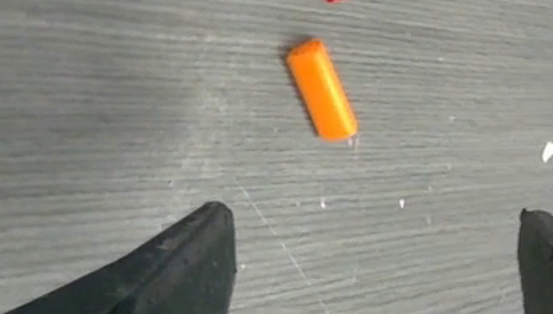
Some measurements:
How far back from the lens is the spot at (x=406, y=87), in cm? Approximately 23.6 cm.
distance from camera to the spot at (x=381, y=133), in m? Approximately 0.235 m.
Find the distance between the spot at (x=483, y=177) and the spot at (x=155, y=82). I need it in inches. Approximately 5.4 in.
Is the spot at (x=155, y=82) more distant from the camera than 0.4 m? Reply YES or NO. NO.
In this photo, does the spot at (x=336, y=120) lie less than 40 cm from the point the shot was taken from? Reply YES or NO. YES.
